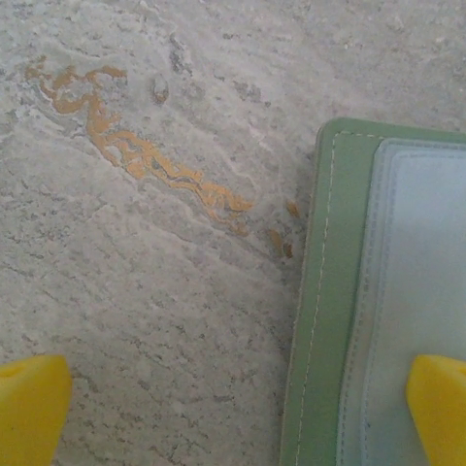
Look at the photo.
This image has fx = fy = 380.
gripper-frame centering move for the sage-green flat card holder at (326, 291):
Right by 2.1 cm and up by 2.0 cm
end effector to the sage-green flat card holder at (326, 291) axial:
0.7 cm
